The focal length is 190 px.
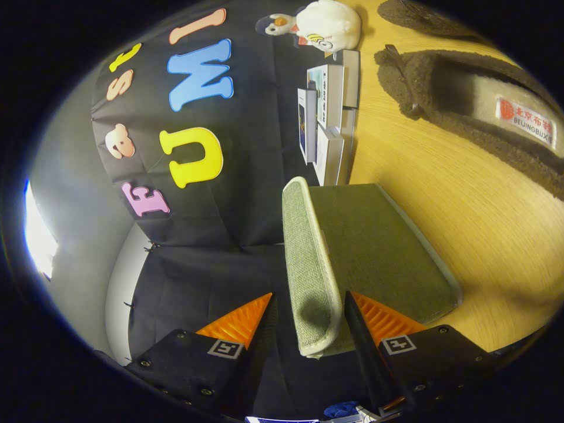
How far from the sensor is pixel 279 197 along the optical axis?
0.95 meters

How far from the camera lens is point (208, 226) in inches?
42.46

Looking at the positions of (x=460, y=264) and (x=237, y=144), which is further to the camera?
(x=237, y=144)

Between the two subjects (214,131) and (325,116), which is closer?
(325,116)

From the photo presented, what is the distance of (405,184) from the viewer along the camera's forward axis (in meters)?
0.24

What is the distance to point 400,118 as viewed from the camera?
0.681 ft

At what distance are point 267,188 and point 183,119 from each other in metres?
0.55

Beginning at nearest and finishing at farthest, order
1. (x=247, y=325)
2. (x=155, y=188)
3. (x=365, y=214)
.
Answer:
(x=247, y=325)
(x=365, y=214)
(x=155, y=188)

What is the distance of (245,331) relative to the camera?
0.08 m

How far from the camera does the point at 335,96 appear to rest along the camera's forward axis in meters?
0.30

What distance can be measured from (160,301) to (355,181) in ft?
3.65

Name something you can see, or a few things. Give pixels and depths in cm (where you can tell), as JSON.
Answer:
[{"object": "grey-green woven fabric storage box", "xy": [366, 258], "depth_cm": 17.8}, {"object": "light wooden tabletop", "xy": [457, 194], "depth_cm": 13.6}, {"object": "white plush toy duck", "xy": [318, 25]}, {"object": "dark brown fleecy slipper shoe", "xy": [475, 117]}]

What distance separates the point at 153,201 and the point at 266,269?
805mm

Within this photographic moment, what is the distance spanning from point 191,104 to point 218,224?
0.74 meters

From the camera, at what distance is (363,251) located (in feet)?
0.61

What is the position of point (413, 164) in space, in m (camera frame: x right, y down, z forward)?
(0.173, -0.076, 0.207)

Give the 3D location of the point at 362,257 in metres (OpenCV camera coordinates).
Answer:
(0.082, 0.054, 0.181)

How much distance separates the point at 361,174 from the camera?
0.39 m
